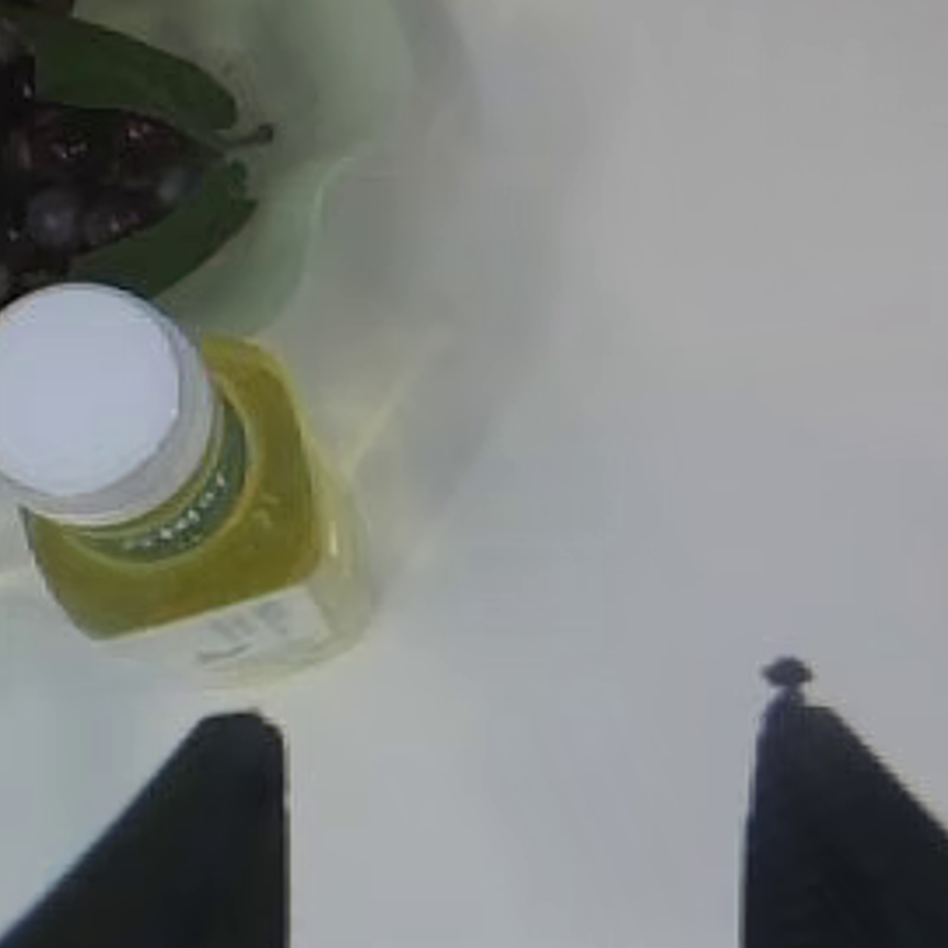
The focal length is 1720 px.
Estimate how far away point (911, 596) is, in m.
0.483
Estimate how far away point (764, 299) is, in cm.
50.9
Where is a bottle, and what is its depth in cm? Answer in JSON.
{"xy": [190, 526], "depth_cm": 33.0}
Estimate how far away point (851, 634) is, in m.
0.481
